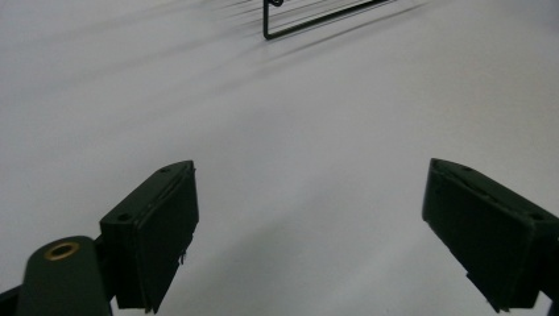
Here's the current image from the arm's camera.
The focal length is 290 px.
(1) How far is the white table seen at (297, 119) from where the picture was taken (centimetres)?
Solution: 19.6 centimetres
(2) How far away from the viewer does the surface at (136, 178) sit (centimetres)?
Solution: 16.1 centimetres
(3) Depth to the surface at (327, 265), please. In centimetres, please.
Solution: 13.9 centimetres
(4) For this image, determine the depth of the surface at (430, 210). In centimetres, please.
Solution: 9.2 centimetres
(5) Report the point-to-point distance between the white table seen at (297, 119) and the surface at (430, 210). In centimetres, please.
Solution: 11.8 centimetres
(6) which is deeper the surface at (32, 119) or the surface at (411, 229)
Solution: the surface at (32, 119)
